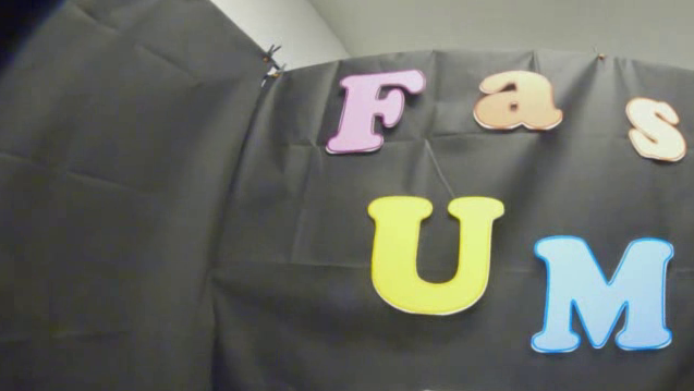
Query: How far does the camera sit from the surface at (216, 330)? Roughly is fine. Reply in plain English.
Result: The z-distance from the camera to the surface at (216, 330) is 956 mm.
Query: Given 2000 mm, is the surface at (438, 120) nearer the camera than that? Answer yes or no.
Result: Yes
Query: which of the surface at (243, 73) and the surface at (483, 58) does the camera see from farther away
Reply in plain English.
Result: From the camera's viewpoint, the farther of the surface at (243, 73) and the surface at (483, 58) is the surface at (243, 73).
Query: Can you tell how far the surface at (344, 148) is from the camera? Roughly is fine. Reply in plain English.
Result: The surface at (344, 148) sits 1093 mm from the camera.
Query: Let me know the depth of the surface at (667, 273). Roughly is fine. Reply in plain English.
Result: The depth of the surface at (667, 273) is 556 mm.
